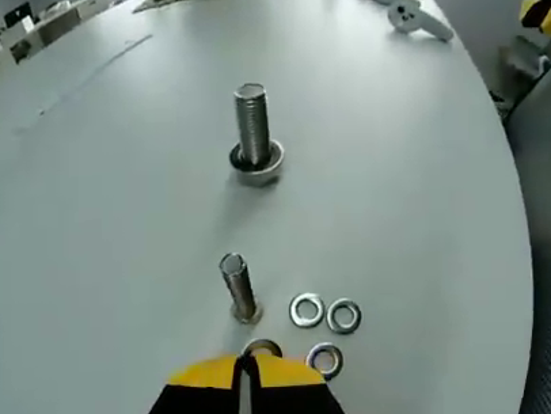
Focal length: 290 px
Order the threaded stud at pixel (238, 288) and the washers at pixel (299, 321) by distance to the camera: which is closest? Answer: The threaded stud is in front.
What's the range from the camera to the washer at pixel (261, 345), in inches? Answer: 5.5 in from the camera.
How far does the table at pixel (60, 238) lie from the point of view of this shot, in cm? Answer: The table at pixel (60, 238) sits about 19.5 cm away.
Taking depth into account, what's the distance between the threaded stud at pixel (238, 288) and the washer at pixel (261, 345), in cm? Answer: I get 4.6 cm.
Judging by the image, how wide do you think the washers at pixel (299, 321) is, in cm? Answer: 1.9 cm or so.
